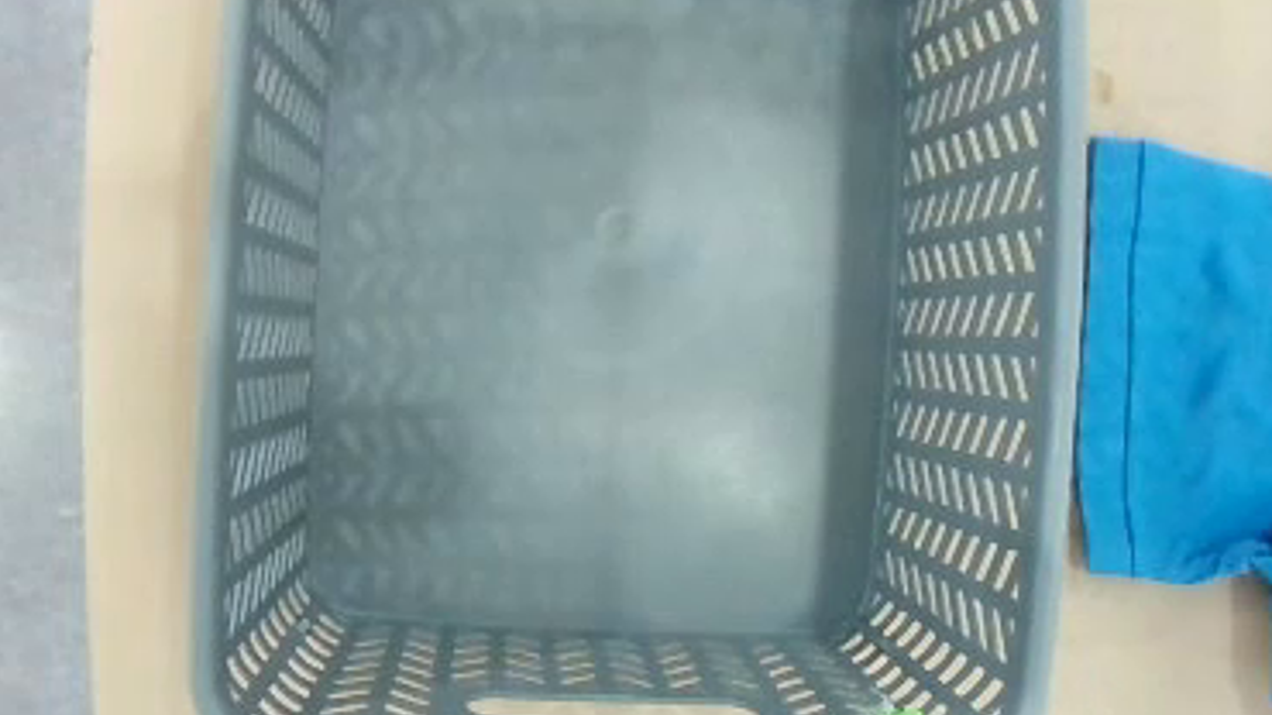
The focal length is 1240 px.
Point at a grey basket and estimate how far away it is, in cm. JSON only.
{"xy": [651, 228], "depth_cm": 42.0}
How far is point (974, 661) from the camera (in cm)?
33.4
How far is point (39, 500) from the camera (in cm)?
128.7
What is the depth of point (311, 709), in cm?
32.6
